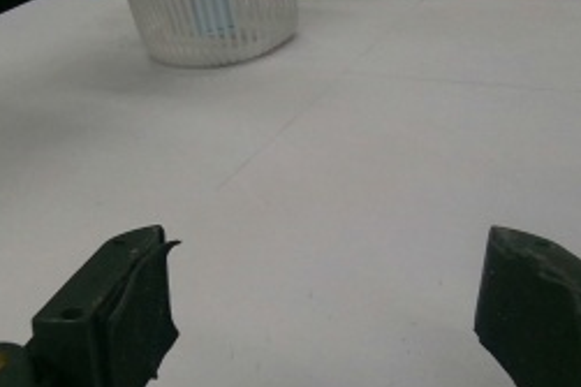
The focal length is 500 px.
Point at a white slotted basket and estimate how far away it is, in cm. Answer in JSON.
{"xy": [214, 15], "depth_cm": 33.0}
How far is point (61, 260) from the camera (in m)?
0.221
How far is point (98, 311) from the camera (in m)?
0.073
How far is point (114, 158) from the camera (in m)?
0.282
